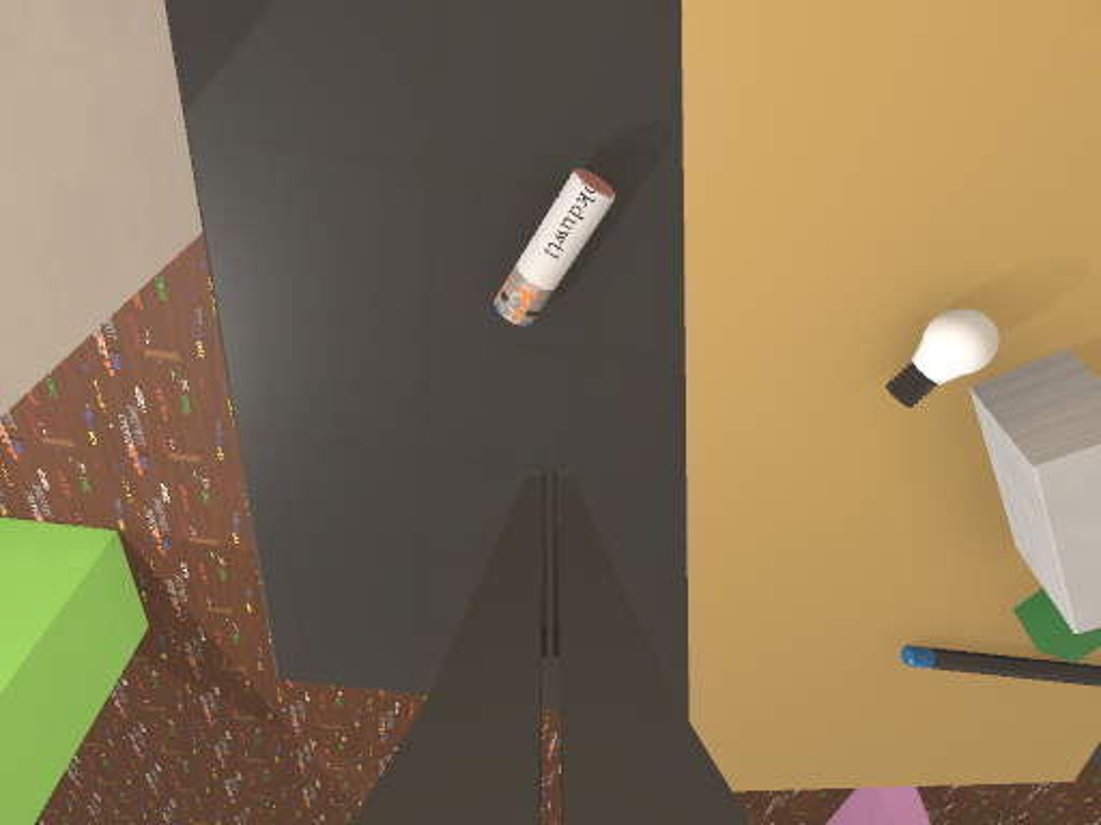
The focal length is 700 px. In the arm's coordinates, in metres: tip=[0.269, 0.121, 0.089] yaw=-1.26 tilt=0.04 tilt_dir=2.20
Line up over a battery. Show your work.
Battery: at (553, 248)
Going straight down, the gripper lands at: (559, 267)
Gap right in the image ~ -0.001 m
Gap up in the image ~ 0.007 m
Image right, in the arm's axes = (cos(yaw), sin(yaw)) = (cos(-1.26), sin(-1.26)) = (0.306, -0.952)
Image up, in the arm's axes = (-sin(yaw), cos(yaw)) = (0.952, 0.306)
Move = gap right * image right + gap up * image up = -0.001 * (0.306, -0.952) + 0.007 * (0.952, 0.306) = (0.006, 0.003) m
Target = tip + move = (0.269, 0.121) + (0.006, 0.003) = (0.275, 0.124) m
Length of the move = sqrt(0.006**2 + 0.003**2) = 0.007 m
Lined up to begin with (within 0.02 m)? 0.007 < 0.02, so yes
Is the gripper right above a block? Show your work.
Block: at (1050, 475)
Going straight down, the gripper lands at: (559, 267)
Gap right in the image ~ 0.151 m
Gap up in the image ~ -0.053 m
Image right, in the arm's axes = (cos(yaw), sin(yaw)) = (cos(-1.26), sin(-1.26)) = (0.306, -0.952)
Image up, in the arm's axes = (-sin(yaw), cos(yaw)) = (0.952, 0.306)
Move = gap right * image right + gap up * image up = 0.151 * (0.306, -0.952) + (-0.053) * (0.952, 0.306) = (-0.004, -0.160) m
Target = tip + move = (0.269, 0.121) + (-0.004, -0.160) = (0.265, -0.039) m
Length of the move = sqrt((-0.004)**2 + (-0.160)**2) = 0.160 m
Lined up (within 0.02 m)? 0.160 >= 0.02, so no
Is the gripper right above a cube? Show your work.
Cube: at (1054, 630)
Going straight down, the gripper lands at: (559, 267)
Gap right in the image ~ 0.212 m
Gap up in the image ~ -0.163 m
Image right, in the arm's axes = (cos(yaw), sin(yaw)) = (cos(-1.26), sin(-1.26)) = (0.306, -0.952)
Image up, in the arm's axes = (-sin(yaw), cos(yaw)) = (0.952, 0.306)
Move = gap right * image right + gap up * image up = 0.212 * (0.306, -0.952) + (-0.163) * (0.952, 0.306) = (-0.090, -0.252) m
Target = tip + move = (0.269, 0.121) + (-0.090, -0.252) = (0.179, -0.131) m
Length of the move = sqrt((-0.090)**2 + (-0.252)**2) = 0.268 m
Lined up (within 0.02 m)? 0.268 >= 0.02, so no
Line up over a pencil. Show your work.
Pencil: at (1001, 664)
Going straight down, the gripper lands at: (559, 267)
Gap right in the image ~ 0.211 m
Gap up in the image ~ -0.205 m
Image right, in the arm's axes = (cos(yaw), sin(yaw)) = (cos(-1.26), sin(-1.26)) = (0.306, -0.952)
Image up, in the arm's axes = (-sin(yaw), cos(yaw)) = (0.952, 0.306)
Move = gap right * image right + gap up * image up = 0.211 * (0.306, -0.952) + (-0.205) * (0.952, 0.306) = (-0.131, -0.264) m
Target = tip + move = (0.269, 0.121) + (-0.131, -0.264) = (0.138, -0.143) m
Length of the move = sqrt((-0.131)**2 + (-0.264)**2) = 0.295 m
Lined up to begin with (within 0.02 m)? 0.295 >= 0.02, so no
